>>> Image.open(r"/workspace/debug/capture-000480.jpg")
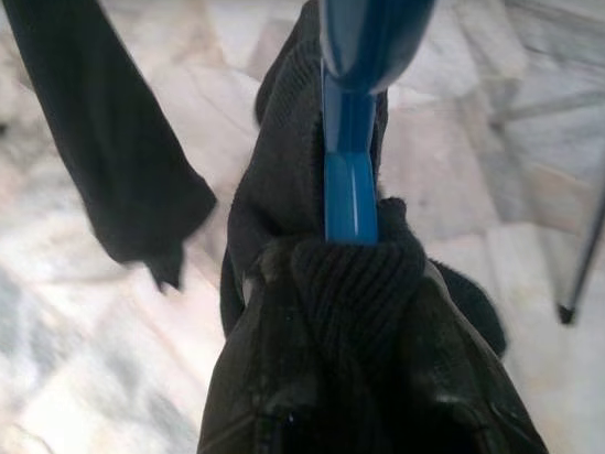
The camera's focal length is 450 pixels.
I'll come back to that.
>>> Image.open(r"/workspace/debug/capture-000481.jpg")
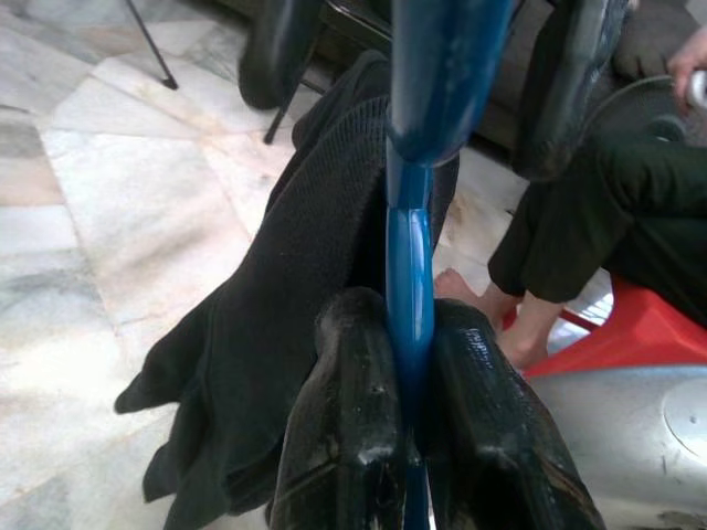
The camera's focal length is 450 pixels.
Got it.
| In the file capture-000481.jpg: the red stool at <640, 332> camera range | 27.4 inches. |
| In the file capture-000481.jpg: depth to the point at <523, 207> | 32.2 inches. |
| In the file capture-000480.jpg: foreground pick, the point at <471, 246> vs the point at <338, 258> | The point at <338, 258>. |
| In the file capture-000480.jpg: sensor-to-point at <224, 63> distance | 40.5 inches. |
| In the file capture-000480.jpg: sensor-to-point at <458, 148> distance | 36.6 inches. |
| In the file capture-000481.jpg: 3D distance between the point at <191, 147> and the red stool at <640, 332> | 40.4 inches. |
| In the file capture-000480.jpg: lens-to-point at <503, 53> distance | 41.6 inches. |
